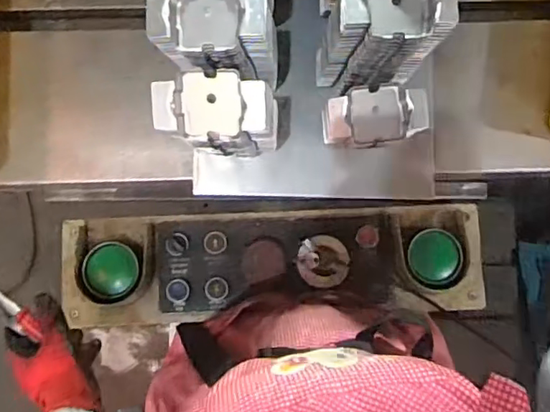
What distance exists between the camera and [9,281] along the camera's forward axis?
5.246 feet

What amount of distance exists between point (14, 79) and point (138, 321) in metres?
0.336

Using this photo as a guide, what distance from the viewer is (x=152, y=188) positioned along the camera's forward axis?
0.942m

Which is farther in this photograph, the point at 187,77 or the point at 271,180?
the point at 271,180

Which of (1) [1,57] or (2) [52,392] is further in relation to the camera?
(1) [1,57]

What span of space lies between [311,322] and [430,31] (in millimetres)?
284

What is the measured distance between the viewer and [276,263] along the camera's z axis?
69.6 cm

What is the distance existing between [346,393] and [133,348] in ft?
4.136

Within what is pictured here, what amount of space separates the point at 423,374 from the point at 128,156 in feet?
1.368

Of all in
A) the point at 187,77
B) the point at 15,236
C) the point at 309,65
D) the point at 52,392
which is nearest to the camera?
the point at 187,77

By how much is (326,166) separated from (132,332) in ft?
3.427

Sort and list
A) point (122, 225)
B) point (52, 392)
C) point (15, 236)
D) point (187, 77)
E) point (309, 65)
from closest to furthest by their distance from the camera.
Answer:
point (187, 77)
point (52, 392)
point (309, 65)
point (122, 225)
point (15, 236)

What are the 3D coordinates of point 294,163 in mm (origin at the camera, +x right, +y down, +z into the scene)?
(22, -48, 615)

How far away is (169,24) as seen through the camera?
1.390ft

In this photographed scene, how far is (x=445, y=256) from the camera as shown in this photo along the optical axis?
2.366 feet

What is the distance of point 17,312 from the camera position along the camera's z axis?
23.25 inches

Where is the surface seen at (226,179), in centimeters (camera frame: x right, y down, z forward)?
(-5.4, -2.9, 61.1)

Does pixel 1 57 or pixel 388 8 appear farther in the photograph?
pixel 1 57

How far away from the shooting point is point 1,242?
1.584m

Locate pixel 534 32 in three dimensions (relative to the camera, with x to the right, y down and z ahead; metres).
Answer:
(0.280, -0.187, 0.596)

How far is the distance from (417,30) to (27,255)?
1.464 m

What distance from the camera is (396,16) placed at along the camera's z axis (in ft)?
1.449

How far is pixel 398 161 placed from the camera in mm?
618
